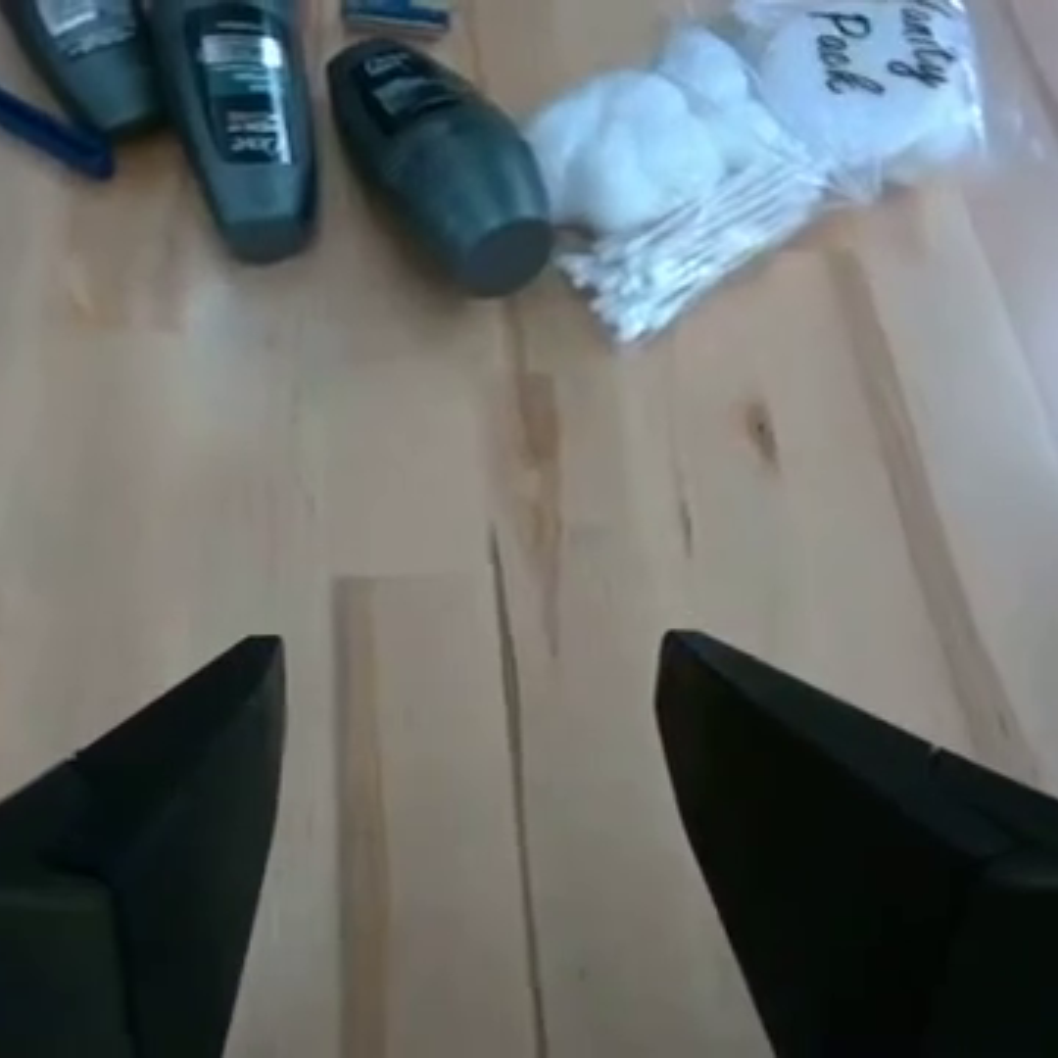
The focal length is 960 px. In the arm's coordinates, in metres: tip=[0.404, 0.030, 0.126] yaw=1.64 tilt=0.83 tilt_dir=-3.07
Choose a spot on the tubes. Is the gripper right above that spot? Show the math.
Tubes: at (242, 107)
Spot straight below the gripper: (446, 857)
Gap right in the image: about -0.059 m
Gap up in the image: about 0.211 m
Image right, in the arm's axes = (cos(yaw), sin(yaw)) = (cos(1.64), sin(1.64)) = (-0.069, 0.998)
Image up, in the arm's axes = (-sin(yaw), cos(yaw)) = (-0.998, -0.069)
Move = gap right * image right + gap up * image up = -0.059 * (-0.069, 0.998) + 0.211 * (-0.998, -0.069) = (-0.207, -0.073) m
New position = tip + move = (0.404, 0.030) + (-0.207, -0.073) = (0.197, -0.043) m
Length of the move = sqrt((-0.207)^2 + (-0.073)^2) = 0.219 m
Lined up (within 0.02 m)? 0.219 >= 0.02, so no
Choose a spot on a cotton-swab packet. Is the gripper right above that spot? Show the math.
Cotton-swab packet: at (700, 148)
Spot straight below the gripper: (446, 857)
Gap right in the image: about 0.083 m
Gap up in the image: about 0.208 m
Image right, in the arm's axes = (cos(yaw), sin(yaw)) = (cos(1.64), sin(1.64)) = (-0.069, 0.998)
Image up, in the arm's axes = (-sin(yaw), cos(yaw)) = (-0.998, -0.069)
Move = gap right * image right + gap up * image up = 0.083 * (-0.069, 0.998) + 0.208 * (-0.998, -0.069) = (-0.213, 0.068) m
New position = tip + move = (0.404, 0.030) + (-0.213, 0.068) = (0.191, 0.098) m
Length of the move = sqrt((-0.213)^2 + 0.068^2) = 0.224 m
Lined up (within 0.02 m)? 0.224 >= 0.02, so no
